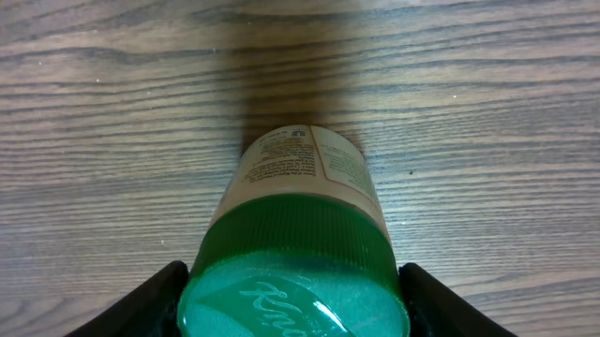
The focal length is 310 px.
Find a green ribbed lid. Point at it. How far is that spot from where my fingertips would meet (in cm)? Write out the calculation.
Where the fingertips would meet: pixel (296, 278), depth: about 9.5 cm
Green ribbed lid: pixel (303, 235), depth: about 7.3 cm
Ahead = object depth - fingertip depth = 7.3 - 9.5 = -2.2 cm
Right of the fingertips: about 0.2 cm
Down from the fingertips: about -1.8 cm
Straight-line distance = sqrt(ahead^2 + right^2 + down^2) = sqrt((-2.2)^2 + 0.2^2 + (-1.8)^2) = 2.8 cm
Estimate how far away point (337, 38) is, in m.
0.126
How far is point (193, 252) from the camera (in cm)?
18.8
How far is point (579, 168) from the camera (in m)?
0.149
